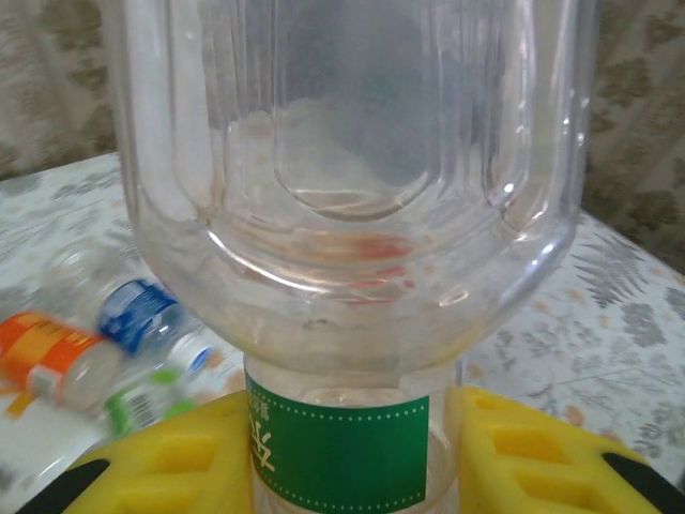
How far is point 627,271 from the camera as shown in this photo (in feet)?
1.86

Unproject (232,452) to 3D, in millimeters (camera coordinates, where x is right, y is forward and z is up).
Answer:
(-20, 72, -34)

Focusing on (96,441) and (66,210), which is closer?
(96,441)

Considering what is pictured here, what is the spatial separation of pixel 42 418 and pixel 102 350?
6.1 cm

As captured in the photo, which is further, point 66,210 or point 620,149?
point 620,149

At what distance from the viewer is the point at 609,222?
0.69 metres

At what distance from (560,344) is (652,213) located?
0.33 metres

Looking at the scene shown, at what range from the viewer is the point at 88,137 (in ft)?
1.80

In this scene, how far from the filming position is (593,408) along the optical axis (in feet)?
1.39

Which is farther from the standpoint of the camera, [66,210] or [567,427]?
[66,210]

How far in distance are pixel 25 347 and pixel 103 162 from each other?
31.4 cm

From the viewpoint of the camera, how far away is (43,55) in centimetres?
46.2

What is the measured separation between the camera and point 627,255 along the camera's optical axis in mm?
589

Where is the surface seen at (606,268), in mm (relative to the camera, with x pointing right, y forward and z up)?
(356, 565, -14)

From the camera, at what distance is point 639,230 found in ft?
2.18

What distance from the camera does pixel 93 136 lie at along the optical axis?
55.4 cm

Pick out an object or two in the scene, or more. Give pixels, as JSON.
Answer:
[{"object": "clear bottle", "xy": [343, 215]}]
